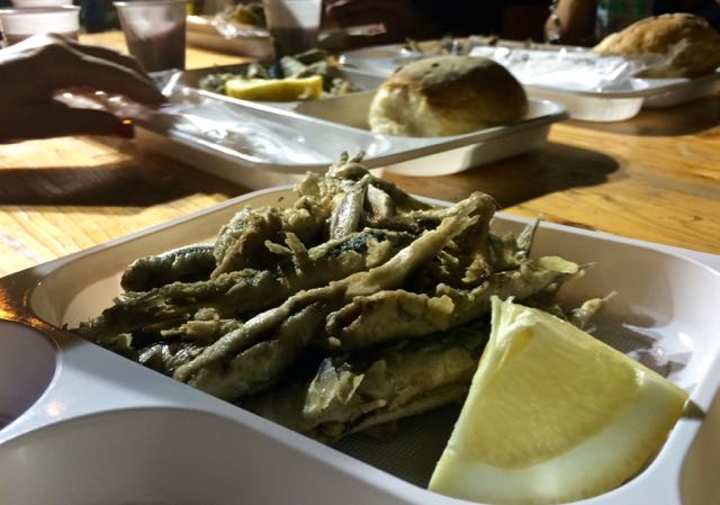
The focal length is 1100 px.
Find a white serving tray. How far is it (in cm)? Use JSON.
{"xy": [330, 138], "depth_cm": 64.2}
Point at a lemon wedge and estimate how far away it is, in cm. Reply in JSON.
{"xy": [275, 89], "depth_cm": 76.7}
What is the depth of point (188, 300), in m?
0.425
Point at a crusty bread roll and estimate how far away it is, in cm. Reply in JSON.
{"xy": [447, 98], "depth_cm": 66.5}
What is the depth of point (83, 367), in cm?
39.4
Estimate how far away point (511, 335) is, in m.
0.381
